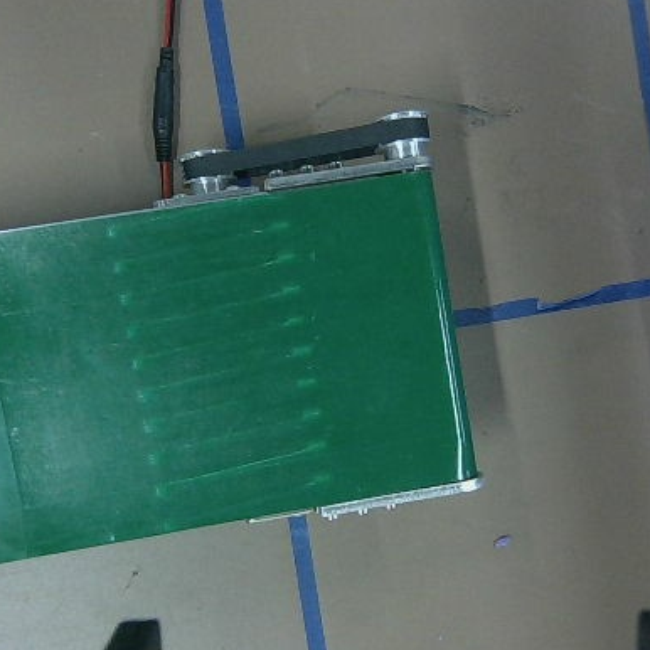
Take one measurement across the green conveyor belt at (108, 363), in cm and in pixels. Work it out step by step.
Real size ≈ 14.6 cm
Edge pixels: (86, 221), (135, 536)
Apparent size = √((135 - 86)² + (536 - 221)²) = 319 px
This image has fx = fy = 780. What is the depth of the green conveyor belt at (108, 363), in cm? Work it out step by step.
Distance from the camera = focal length · real size / apparent size = 780 · 14.6 / 319 = 35.7 cm
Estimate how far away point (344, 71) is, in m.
0.429
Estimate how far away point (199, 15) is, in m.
0.421
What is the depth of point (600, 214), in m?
0.446
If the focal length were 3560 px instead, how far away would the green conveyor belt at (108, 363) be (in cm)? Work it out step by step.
Distance from the camera = focal length · real size / apparent size = 3560 · 14.6 / 319 = 162.9 cm
